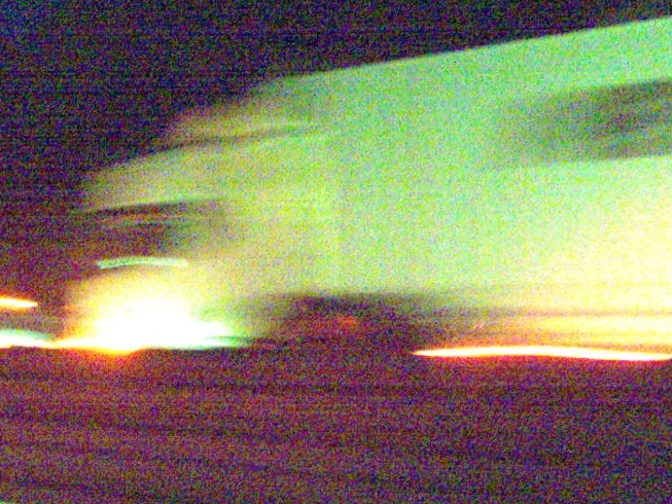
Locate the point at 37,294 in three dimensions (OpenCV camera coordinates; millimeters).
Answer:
(-17685, 2417, 59663)

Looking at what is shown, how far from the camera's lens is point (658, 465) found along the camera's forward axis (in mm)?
3540

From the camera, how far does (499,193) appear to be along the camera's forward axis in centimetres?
1143

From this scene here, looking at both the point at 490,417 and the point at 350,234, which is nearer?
the point at 490,417

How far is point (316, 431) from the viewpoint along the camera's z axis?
4128 millimetres

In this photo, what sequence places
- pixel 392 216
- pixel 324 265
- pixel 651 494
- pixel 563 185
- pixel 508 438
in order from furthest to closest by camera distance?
pixel 324 265 > pixel 392 216 > pixel 563 185 > pixel 508 438 > pixel 651 494

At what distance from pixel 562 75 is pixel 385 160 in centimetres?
197

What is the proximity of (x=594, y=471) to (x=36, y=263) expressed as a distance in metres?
64.1

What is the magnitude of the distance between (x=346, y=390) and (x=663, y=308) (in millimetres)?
7149

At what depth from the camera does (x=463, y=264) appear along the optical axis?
37.8 feet

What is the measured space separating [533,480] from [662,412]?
1.53ft

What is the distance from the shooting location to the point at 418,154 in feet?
38.7

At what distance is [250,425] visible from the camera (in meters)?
4.33

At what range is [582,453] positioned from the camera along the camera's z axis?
3.71 meters

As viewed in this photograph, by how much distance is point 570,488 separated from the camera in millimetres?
3709

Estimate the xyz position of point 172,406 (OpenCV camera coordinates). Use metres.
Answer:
(-0.70, 0.65, 4.38)

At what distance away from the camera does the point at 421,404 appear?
391 centimetres

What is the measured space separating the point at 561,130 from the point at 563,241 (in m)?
1.07

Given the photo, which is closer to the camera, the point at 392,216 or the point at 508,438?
the point at 508,438

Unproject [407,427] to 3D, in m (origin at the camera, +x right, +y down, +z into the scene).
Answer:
(0.25, 0.64, 3.98)

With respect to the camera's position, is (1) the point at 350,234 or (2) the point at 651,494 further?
(1) the point at 350,234

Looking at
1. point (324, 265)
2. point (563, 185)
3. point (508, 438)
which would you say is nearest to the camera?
point (508, 438)

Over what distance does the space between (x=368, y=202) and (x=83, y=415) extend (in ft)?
25.0
